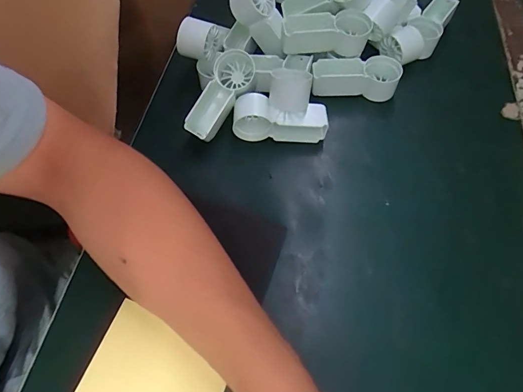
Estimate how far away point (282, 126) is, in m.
0.378
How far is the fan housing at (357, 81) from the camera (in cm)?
42.4
